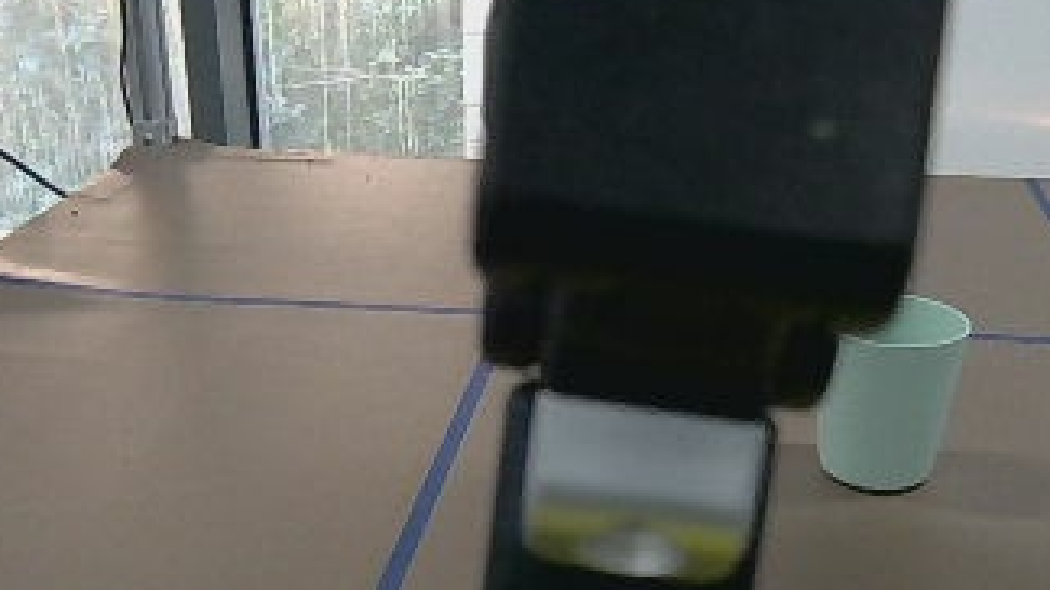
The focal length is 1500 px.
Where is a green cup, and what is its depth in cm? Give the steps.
Pixel: (883, 426)
Endpoints: (861, 486), (921, 298)
Span in pixels = sqrt((921 - 861)^2 + (486 - 298)^2) = 197 px
Physical span ≈ 10.6 cm
Depth = focal length * physical span / span in pixels = 1500 * 10.6 / 197 = 80.7 cm
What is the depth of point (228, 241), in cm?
113.4
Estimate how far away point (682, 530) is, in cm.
12.4
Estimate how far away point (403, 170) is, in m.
1.321
